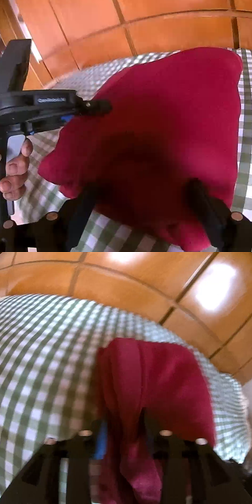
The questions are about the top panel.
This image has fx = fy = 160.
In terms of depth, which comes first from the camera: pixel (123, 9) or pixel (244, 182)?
Pixel (244, 182).
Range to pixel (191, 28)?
The depth is 43.7cm.
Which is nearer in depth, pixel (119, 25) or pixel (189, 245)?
It's pixel (189, 245).
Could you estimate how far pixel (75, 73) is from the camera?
73.6cm.
